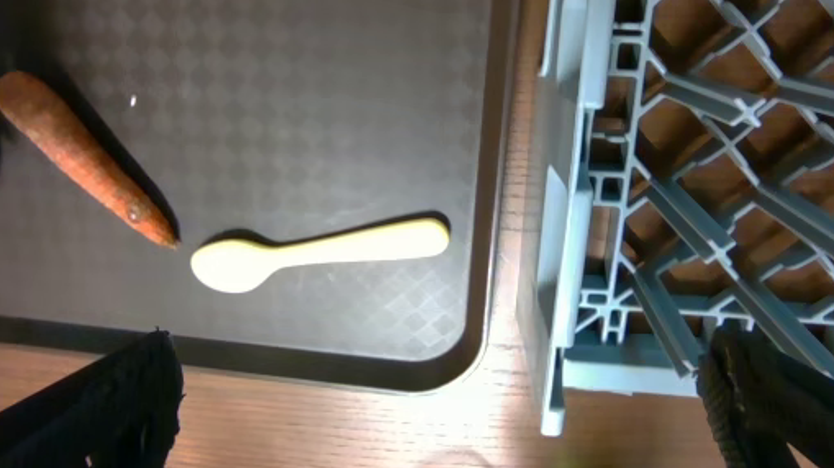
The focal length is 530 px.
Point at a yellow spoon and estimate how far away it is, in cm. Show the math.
Pixel: (233, 264)
Endpoints: (194, 270), (448, 242)
Size in pixels = sqrt((448 - 194)^2 + (270 - 242)^2) = 256 px
True size: about 15.8 cm
Depth = focal length * true size / size in pixels = 530 * 15.8 / 256 = 32.7 cm
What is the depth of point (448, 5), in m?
0.269
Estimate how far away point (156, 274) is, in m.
0.335
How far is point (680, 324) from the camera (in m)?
0.244
